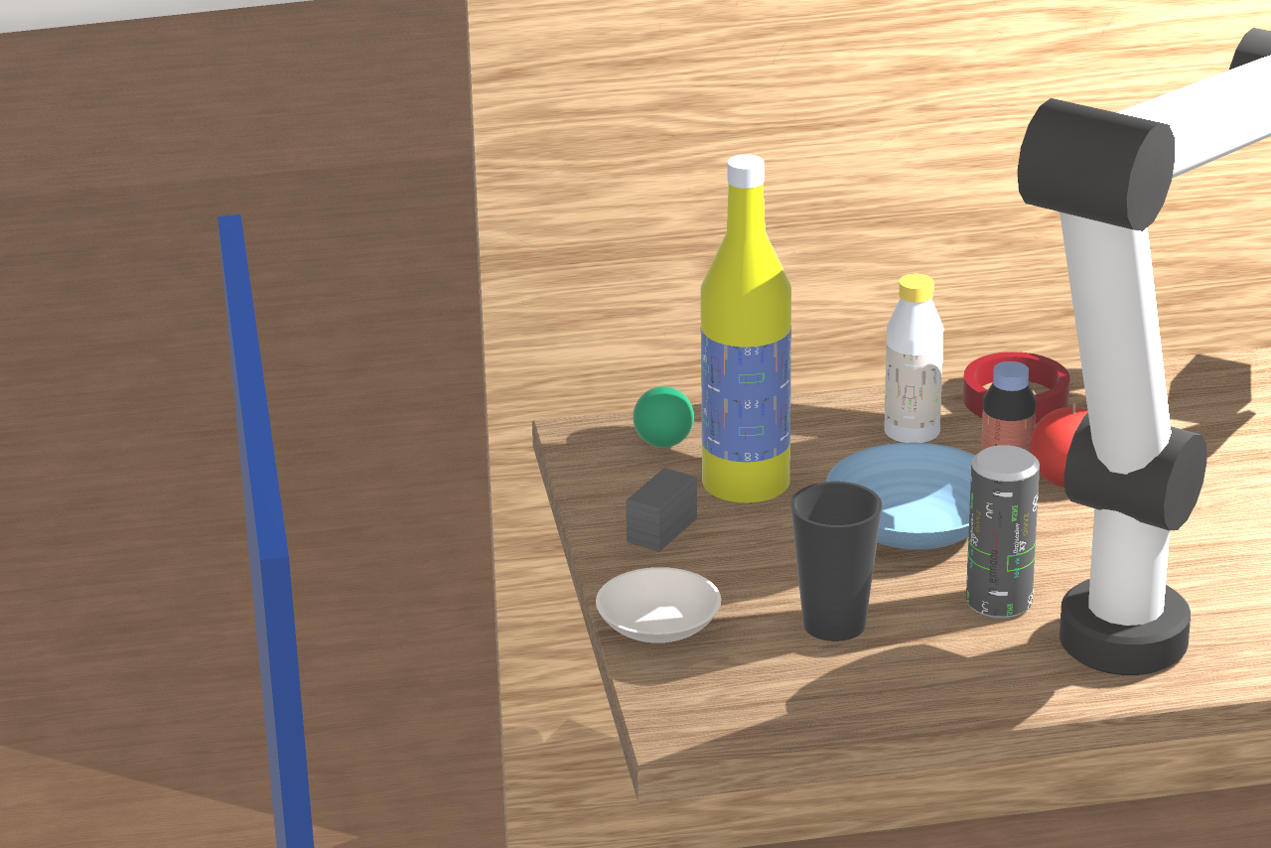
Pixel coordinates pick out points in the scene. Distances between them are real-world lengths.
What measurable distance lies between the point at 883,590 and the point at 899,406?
0.826 feet

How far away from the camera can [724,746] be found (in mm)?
2264

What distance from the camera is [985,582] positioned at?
2394 millimetres

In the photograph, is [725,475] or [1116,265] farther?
[725,475]

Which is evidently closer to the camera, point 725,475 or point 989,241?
point 725,475

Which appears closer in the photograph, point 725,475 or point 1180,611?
point 1180,611

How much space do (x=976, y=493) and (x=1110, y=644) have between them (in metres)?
0.158

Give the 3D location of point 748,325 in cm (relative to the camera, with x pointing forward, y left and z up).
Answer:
(249.7, -9.3, 8.2)

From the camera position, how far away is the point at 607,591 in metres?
2.419

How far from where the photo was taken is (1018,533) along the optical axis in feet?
7.775

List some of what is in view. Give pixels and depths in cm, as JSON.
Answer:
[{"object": "block", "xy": [661, 509], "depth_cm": 249.4}, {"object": "can", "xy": [1002, 531], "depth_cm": 236.7}]

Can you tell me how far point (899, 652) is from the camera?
2.370 metres

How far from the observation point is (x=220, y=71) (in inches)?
211.02

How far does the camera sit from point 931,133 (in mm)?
2964

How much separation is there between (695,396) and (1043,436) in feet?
1.878

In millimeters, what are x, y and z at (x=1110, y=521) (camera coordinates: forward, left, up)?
(2299, -362, -75)

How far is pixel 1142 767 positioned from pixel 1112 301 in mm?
1354

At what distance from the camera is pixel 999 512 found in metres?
2.359
